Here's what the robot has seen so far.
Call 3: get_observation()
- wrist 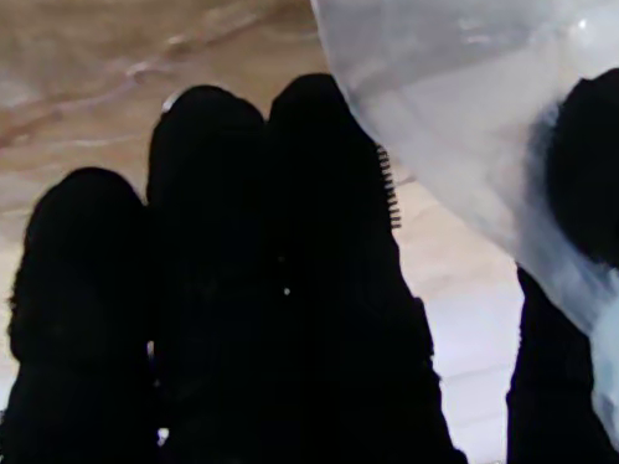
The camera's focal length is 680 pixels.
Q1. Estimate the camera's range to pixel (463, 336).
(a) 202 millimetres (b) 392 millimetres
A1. (b)

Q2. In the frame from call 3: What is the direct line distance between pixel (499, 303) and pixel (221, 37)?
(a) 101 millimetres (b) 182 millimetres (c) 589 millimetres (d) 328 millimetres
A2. (d)

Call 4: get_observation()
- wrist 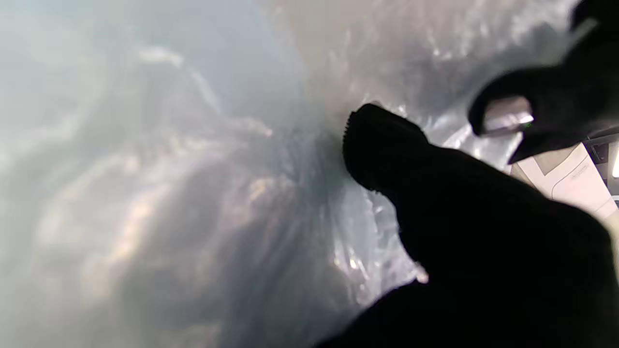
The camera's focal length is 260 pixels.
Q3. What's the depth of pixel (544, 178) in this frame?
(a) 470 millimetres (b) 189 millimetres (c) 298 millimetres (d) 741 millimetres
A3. (d)

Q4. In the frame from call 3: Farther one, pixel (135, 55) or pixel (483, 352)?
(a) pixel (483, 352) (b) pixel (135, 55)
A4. (a)

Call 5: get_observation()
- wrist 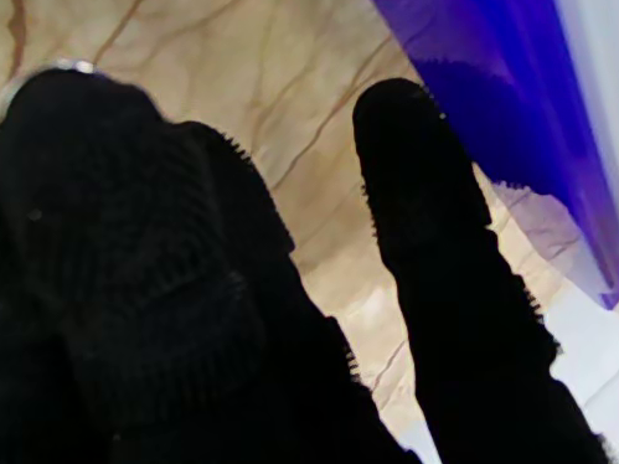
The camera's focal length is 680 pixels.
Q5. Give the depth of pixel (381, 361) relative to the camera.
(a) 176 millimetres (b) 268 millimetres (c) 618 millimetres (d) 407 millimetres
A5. (b)

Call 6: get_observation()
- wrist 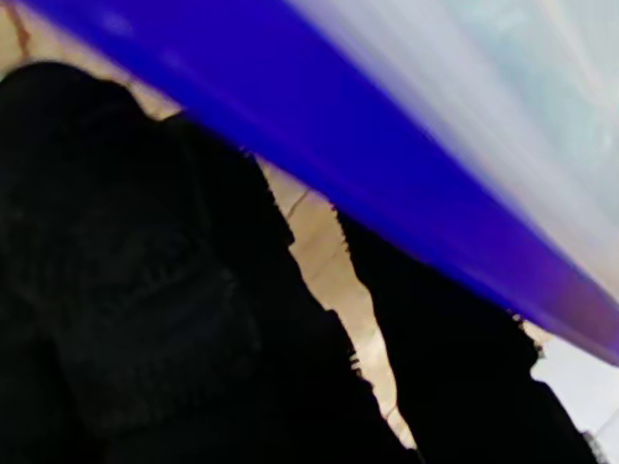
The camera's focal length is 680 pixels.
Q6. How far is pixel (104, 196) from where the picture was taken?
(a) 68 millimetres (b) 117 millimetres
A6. (a)

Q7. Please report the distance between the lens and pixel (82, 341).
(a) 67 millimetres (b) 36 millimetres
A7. (a)

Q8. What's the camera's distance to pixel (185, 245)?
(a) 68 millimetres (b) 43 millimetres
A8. (a)

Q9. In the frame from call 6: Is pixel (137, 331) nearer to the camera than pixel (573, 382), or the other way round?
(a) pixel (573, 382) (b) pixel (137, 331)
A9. (b)

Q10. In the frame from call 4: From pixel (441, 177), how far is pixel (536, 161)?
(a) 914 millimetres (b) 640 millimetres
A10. (a)

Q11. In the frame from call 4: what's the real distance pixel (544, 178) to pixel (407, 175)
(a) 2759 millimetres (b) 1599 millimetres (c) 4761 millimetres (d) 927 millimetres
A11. (d)

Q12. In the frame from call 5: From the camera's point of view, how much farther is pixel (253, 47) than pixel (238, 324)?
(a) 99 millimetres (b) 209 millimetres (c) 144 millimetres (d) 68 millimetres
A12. (d)

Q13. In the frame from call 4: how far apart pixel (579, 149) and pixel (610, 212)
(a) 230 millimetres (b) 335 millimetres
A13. (a)

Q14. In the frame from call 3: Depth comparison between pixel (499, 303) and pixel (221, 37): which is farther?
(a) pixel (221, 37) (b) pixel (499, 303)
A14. (b)

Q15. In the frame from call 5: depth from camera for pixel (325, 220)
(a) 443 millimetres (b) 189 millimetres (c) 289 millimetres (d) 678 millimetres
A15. (b)

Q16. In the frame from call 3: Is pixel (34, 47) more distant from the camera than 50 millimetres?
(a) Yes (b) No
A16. (a)

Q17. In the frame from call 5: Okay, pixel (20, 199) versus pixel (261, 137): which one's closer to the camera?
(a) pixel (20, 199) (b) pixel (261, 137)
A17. (a)

